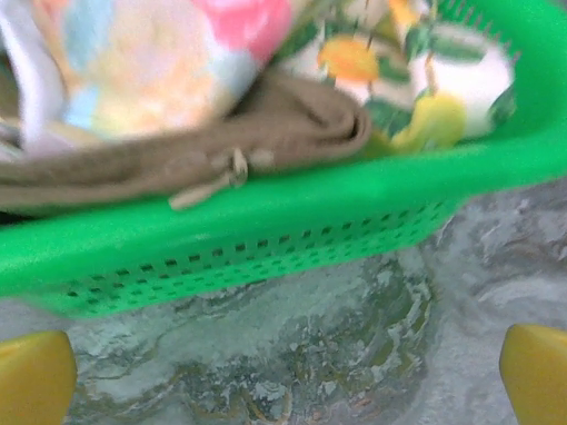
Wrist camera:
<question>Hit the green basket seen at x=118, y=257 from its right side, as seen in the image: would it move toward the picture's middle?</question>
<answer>no</answer>
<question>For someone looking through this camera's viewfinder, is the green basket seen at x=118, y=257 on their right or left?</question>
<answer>left</answer>
